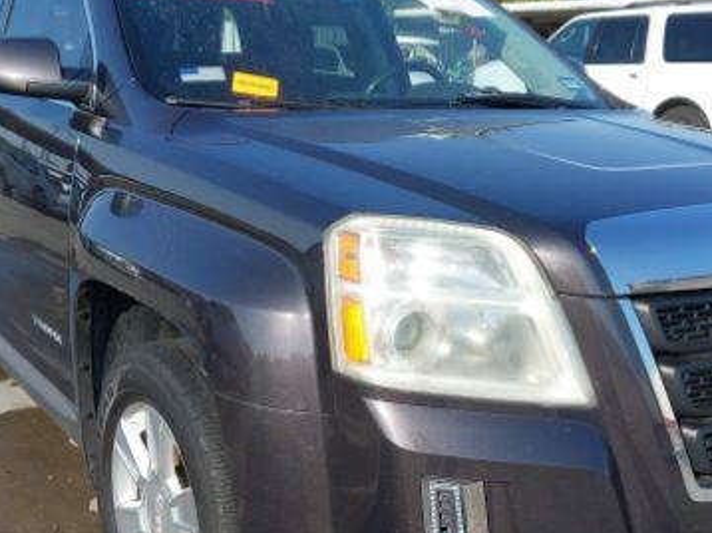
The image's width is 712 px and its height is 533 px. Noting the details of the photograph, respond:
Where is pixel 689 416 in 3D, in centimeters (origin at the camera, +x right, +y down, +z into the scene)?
(63, 28, 190)

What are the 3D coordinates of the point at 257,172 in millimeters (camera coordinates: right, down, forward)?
(-206, -198, 2193)

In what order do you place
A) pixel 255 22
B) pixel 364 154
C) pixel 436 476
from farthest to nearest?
pixel 255 22
pixel 364 154
pixel 436 476

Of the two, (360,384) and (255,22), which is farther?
(255,22)

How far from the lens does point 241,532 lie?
6.61 ft

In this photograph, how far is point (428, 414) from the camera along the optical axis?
1.81 m

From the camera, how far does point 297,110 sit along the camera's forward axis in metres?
2.78

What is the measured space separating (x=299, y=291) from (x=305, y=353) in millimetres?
118

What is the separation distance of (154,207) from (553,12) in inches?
1381

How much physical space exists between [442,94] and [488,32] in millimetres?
594

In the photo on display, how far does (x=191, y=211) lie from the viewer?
2265mm

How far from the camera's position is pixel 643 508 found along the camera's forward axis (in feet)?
6.06

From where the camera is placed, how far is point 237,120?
2.60 meters

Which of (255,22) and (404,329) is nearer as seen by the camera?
(404,329)

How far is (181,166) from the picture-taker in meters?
2.36

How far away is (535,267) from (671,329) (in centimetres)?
29

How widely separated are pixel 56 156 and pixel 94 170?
0.30 meters

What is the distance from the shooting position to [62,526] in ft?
11.0

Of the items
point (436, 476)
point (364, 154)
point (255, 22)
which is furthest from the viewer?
point (255, 22)

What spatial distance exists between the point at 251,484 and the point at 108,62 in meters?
1.39

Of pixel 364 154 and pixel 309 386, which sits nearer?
pixel 309 386

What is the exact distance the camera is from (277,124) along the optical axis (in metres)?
2.58

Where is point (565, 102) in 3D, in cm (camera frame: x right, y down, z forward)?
(68, -53, 332)
